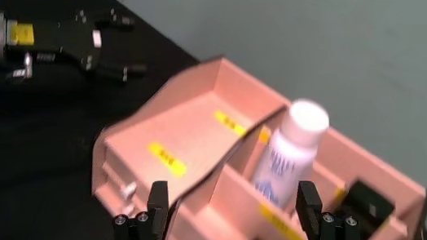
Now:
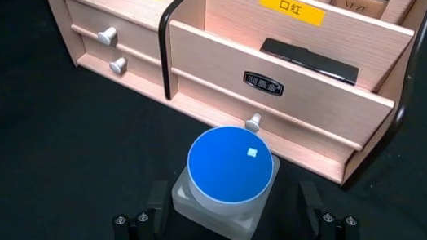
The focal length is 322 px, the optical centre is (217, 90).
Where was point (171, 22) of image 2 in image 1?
[180, 209]
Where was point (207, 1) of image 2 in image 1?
[216, 186]
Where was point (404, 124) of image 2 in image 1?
out of view
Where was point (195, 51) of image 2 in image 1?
[191, 237]
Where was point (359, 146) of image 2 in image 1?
out of view
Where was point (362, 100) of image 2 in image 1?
out of view
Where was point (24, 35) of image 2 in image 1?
[62, 148]
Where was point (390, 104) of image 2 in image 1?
out of view
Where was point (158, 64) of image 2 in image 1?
hidden
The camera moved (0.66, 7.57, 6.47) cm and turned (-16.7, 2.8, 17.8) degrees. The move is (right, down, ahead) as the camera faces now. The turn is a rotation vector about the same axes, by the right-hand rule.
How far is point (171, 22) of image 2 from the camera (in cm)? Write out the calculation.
Same point in image 1: (180, 209)
Lens distortion: small
With the camera's turn undone = (180, 209) rotated by (16.7, -2.8, -17.8) degrees = (189, 119)
Shift in y = 119 − 22 = 97 px
Pixels from centre = 119 − 90 = 29 px
Depth = (focal length × move down − pixels from centre × move ahead) / shift = (322 × 7.57 − 29 × 6.47) / 97 = (2437.54 − 187.63) / 97 = 2249.91 / 97 = 23.2 cm
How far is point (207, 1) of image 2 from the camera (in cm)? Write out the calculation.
Same point in image 1: (216, 186)
Lens distortion: small
With the camera's turn undone = (216, 186) rotated by (16.7, -2.8, -17.8) degrees = (215, 89)
Shift in y = 89 − 1 = 88 px
Pixels from centre = 89 − 90 = -1 px
Depth = (focal length × move down − pixels from centre × move ahead) / shift = (322 × 7.57 − (-1) × 6.47) / 88 = (2437.54 − (-6.47)) / 88 = 2444.01 / 88 = 27.8 cm
